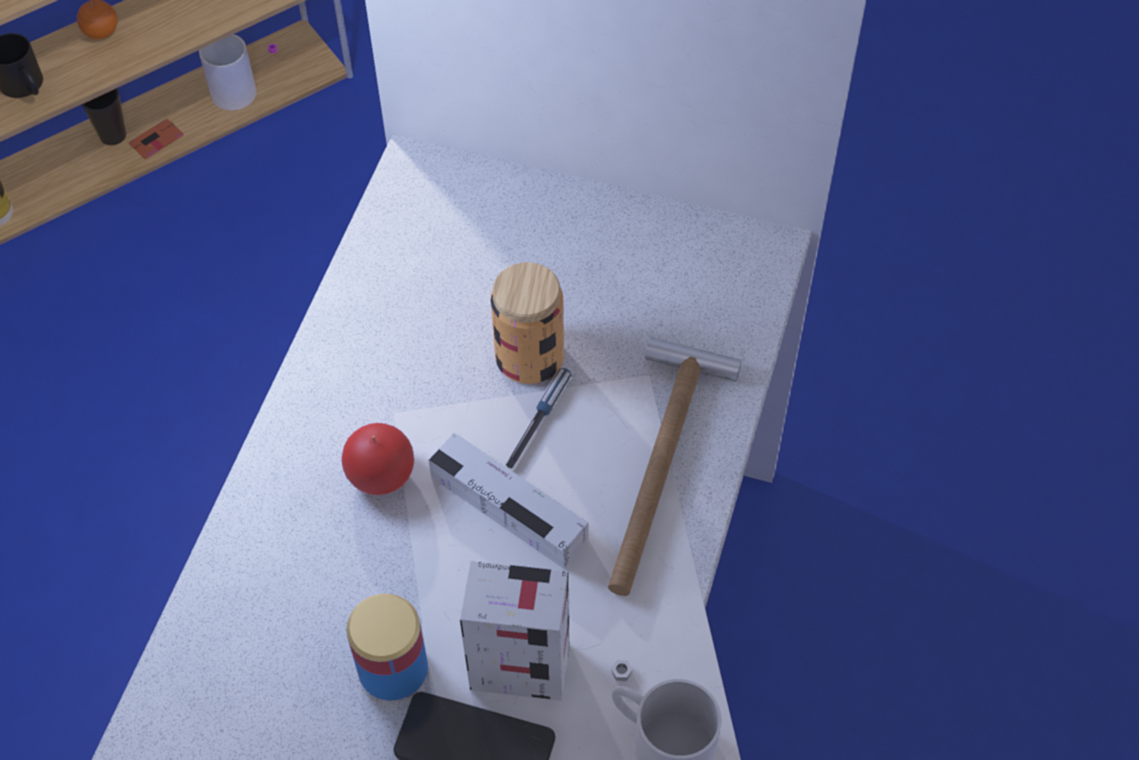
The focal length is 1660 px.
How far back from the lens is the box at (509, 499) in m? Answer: 1.81
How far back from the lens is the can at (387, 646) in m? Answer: 1.64
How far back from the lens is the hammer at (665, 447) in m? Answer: 1.87
